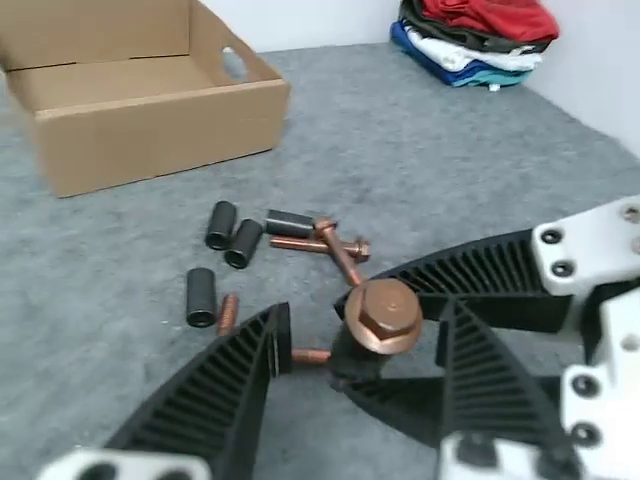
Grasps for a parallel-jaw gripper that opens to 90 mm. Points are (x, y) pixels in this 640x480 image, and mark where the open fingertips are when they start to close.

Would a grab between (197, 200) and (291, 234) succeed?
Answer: No

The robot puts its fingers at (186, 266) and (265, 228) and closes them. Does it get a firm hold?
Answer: No

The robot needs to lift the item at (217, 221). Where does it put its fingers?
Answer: [[201, 209], [266, 269]]

